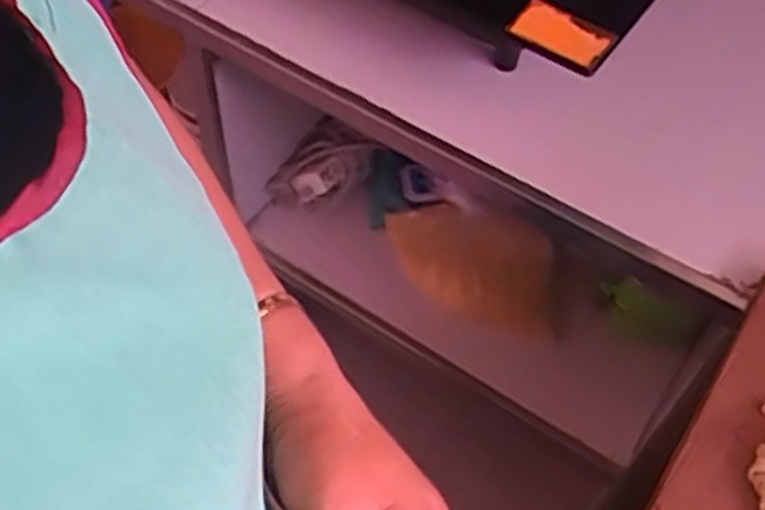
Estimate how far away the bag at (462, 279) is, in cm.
110.7
